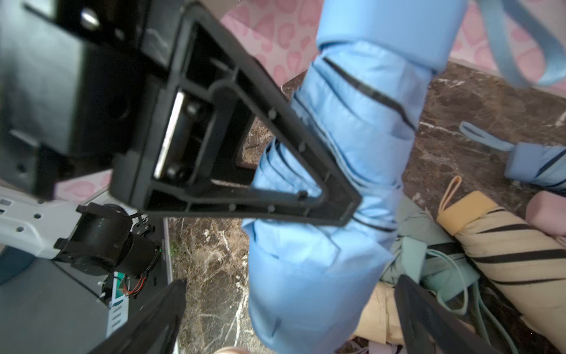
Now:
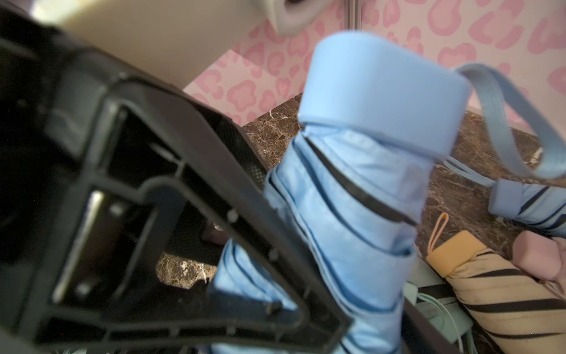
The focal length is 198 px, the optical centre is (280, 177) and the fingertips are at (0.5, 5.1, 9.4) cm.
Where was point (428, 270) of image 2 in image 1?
[438, 230]
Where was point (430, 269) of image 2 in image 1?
[441, 229]
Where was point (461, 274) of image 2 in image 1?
[471, 231]
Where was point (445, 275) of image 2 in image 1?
[455, 233]
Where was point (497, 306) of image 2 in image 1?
[503, 257]
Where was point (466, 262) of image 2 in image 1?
[476, 220]
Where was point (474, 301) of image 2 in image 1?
[481, 254]
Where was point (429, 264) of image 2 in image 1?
[439, 224]
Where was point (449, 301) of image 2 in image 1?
[458, 257]
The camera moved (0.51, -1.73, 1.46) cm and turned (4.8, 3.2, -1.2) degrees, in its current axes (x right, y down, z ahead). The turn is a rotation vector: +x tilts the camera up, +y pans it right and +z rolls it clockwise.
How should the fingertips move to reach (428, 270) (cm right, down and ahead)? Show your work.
In image 1: (438, 230)
Lens distortion: small, but non-square pixels can throw off triangulation
Depth ≈ 23.2 cm
Right of the camera ≈ 17.3 cm
Down from the camera ≈ 10.2 cm
From the fingertips = (right, down, depth) − fingertips = (17.3, 10.2, 23.2) − (0.5, 5.1, 9.4) = (16.8, 5.1, 13.8) cm
Would closing now pinch that exact spot? no
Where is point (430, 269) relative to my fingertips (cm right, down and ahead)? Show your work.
In image 1: (441, 229)
Lens distortion: small, but non-square pixels can throw off triangulation
Depth ≈ 23.4 cm
Right of the camera ≈ 17.8 cm
Down from the camera ≈ 10.2 cm
From the fingertips = (right, down, depth) − fingertips = (17.8, 10.2, 23.4) − (0.5, 5.1, 9.4) = (17.3, 5.1, 14.0) cm
Would closing now pinch that exact spot? no
